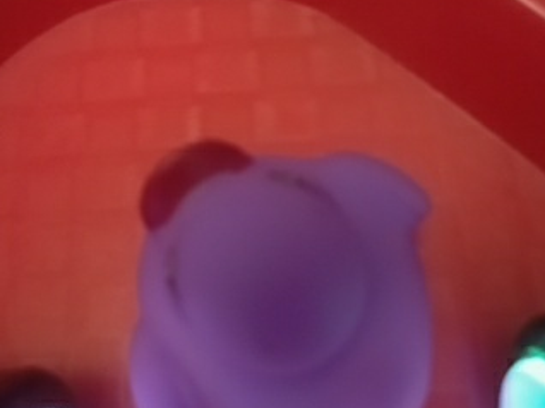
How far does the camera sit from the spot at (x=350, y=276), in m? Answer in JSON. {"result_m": 0.069}
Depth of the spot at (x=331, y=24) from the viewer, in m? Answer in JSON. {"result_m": 0.084}
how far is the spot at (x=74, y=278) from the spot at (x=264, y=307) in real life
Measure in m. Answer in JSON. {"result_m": 0.026}
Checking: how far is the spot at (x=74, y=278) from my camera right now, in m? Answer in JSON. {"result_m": 0.075}
